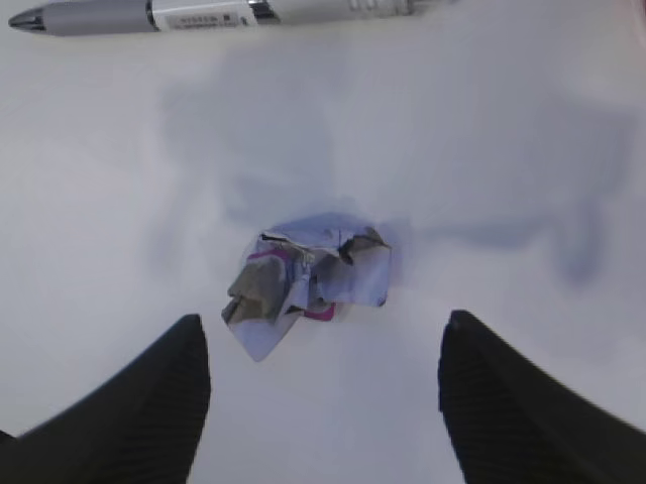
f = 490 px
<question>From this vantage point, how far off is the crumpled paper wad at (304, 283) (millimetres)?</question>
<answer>156 mm, roughly.</answer>
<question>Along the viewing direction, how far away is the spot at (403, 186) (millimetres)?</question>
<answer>It's about 172 mm away.</answer>
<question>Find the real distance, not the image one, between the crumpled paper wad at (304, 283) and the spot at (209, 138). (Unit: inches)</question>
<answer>2.6 in or so.</answer>
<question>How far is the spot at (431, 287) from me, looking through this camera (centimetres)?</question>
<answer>It's roughly 17.7 cm from the lens.</answer>
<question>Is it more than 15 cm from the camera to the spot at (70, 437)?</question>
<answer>no</answer>
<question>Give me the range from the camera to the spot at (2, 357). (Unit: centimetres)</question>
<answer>21.5 cm, roughly.</answer>
